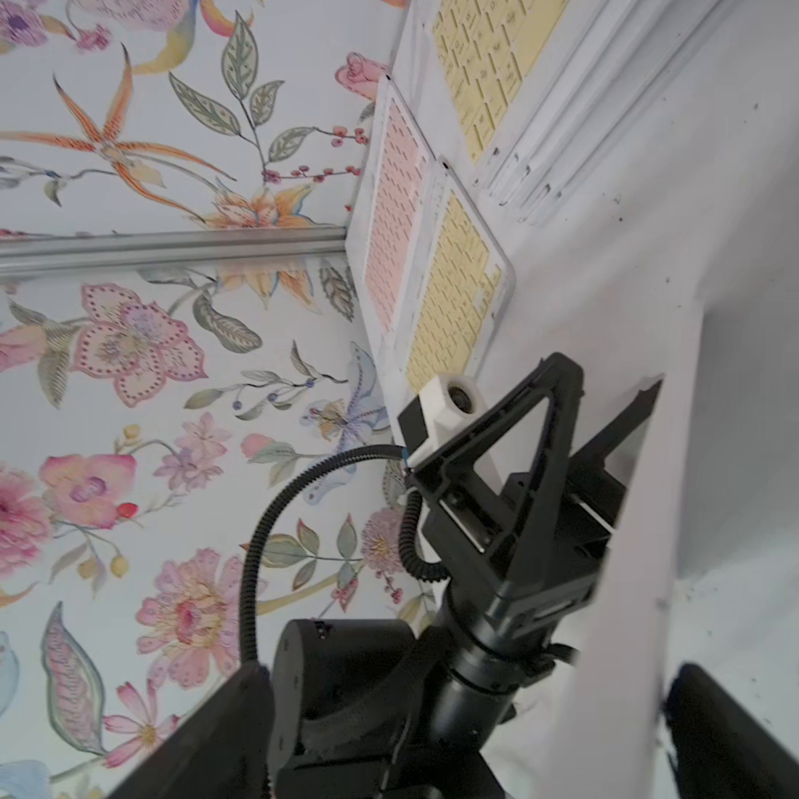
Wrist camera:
**How much farther forward along the gripper's pointing direction is the yellow-keyed keypad at pixel (489,34) than the fingertips? (in cm) Tell me briefly.**
Approximately 27.2 centimeters.

**left/right distance from the fingertips to the yellow-keyed keypad at pixel (489,34)
(in cm) Tell me briefly.**
My estimate is 1.0 centimeters right.

**From the end effector's own viewpoint, up or down to point at the yellow-keyed keypad at pixel (489,34)? Use a full sentence.**
It has to go up to point at the yellow-keyed keypad at pixel (489,34).

